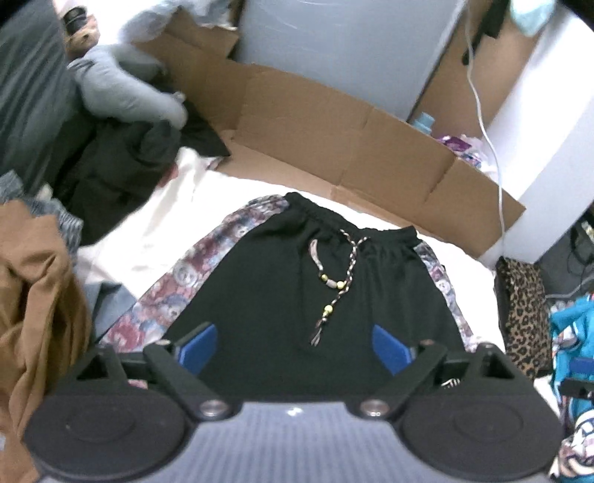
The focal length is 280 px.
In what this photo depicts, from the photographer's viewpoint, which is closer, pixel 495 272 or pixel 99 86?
pixel 99 86

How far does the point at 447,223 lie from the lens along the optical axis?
619 millimetres

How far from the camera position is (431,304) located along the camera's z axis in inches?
18.35

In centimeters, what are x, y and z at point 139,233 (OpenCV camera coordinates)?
(-22.9, -3.9, 35.4)

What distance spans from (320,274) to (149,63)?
1.945ft

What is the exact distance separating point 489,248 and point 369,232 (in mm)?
394

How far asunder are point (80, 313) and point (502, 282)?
0.797m

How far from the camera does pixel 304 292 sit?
404 mm

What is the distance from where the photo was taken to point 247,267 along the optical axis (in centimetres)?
39.6

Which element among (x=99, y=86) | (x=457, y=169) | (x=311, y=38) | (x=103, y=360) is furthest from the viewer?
(x=457, y=169)

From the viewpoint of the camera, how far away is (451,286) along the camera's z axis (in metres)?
0.496

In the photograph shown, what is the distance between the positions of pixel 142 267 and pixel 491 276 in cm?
76.7

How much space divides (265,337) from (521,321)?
0.565 m

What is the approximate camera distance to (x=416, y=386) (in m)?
0.065

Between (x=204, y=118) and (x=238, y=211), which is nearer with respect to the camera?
(x=238, y=211)

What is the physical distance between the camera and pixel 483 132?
0.459 m

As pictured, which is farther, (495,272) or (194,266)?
(495,272)

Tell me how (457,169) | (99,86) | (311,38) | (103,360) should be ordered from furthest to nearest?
(457,169)
(311,38)
(99,86)
(103,360)

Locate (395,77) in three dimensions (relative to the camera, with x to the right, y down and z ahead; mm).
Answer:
(217, -398, 473)

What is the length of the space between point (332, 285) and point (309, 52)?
48.6cm

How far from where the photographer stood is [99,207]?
1.081 feet

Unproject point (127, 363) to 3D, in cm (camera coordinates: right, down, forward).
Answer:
(-6.0, 3.7, 7.9)

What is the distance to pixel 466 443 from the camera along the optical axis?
3.9 centimetres
